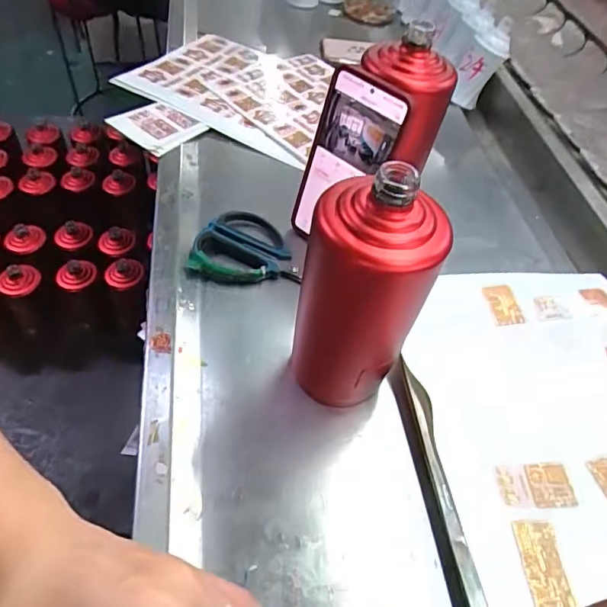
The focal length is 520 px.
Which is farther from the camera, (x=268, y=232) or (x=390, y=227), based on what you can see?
(x=268, y=232)

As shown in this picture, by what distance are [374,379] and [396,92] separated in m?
0.229

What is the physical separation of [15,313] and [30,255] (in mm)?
127

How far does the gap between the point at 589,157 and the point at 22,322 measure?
1.062m

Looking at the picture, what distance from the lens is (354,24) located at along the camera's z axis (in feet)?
3.179

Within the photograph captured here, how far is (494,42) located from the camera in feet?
2.410

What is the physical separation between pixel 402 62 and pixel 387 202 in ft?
0.712

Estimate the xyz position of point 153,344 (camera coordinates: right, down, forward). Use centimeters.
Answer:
(-12.3, 3.4, 43.0)

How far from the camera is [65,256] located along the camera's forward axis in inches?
43.80

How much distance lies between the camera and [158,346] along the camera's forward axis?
429 mm

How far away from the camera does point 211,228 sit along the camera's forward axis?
0.508 metres

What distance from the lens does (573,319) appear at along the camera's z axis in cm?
47.3

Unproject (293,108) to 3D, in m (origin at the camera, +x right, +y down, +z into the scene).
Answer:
(-0.014, -0.260, 0.697)

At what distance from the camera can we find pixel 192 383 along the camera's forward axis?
416mm

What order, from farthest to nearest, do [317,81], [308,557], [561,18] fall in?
1. [561,18]
2. [317,81]
3. [308,557]

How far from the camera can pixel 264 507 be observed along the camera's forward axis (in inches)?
14.20

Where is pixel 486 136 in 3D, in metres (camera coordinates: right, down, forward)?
(0.289, -0.264, 0.827)

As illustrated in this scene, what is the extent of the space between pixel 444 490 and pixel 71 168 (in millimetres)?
1142

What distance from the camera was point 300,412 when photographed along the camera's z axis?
41.8 centimetres

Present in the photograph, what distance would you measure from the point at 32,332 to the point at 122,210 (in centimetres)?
35.3

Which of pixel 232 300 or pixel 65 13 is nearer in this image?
pixel 232 300

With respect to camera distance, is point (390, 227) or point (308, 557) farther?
point (308, 557)

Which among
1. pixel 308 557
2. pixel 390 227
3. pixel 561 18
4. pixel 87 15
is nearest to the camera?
pixel 390 227
